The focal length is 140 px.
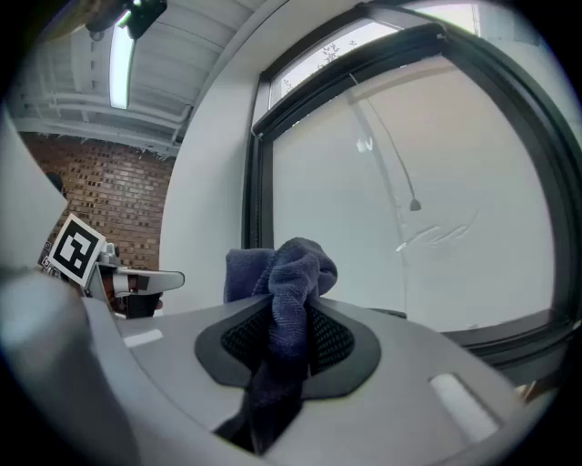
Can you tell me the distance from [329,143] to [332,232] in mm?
280

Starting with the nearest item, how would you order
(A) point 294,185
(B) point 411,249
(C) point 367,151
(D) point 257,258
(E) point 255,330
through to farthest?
1. (E) point 255,330
2. (D) point 257,258
3. (B) point 411,249
4. (C) point 367,151
5. (A) point 294,185

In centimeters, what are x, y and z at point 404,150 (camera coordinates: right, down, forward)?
(26.1, -18.3, 23.6)

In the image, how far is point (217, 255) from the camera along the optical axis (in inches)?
17.55

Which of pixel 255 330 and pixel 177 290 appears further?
pixel 177 290

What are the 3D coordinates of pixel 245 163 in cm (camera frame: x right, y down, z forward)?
(-19.5, -29.6, 56.0)

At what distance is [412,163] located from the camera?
0.225 m

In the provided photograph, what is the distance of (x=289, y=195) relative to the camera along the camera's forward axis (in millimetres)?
483

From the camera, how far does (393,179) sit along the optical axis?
25.6cm

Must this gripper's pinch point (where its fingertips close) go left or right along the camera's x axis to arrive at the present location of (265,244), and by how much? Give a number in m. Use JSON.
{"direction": "left", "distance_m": 0.078}

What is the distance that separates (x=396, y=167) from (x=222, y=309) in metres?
0.383

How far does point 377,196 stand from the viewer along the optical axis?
0.916ft

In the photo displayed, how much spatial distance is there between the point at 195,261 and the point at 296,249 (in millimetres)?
427

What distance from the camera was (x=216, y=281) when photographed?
427mm

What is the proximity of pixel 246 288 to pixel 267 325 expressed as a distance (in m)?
0.034

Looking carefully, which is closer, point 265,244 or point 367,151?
point 367,151

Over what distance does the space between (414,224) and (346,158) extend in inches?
9.47

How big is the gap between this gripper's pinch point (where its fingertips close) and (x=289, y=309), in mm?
20

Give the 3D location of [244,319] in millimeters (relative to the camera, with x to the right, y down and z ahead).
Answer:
(-25, 50, 67)

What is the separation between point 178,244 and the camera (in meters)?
0.361

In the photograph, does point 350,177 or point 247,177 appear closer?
point 350,177

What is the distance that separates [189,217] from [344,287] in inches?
19.92

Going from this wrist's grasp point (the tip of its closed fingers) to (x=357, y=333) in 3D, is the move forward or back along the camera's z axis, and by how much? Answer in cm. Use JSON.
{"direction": "back", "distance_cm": 5.3}

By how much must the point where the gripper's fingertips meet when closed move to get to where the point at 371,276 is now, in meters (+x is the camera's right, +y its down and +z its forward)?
(0.187, 0.048, 0.165)

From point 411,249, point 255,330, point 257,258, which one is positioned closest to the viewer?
point 255,330

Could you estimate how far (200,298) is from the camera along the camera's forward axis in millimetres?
380

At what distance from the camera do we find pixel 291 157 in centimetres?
49.9
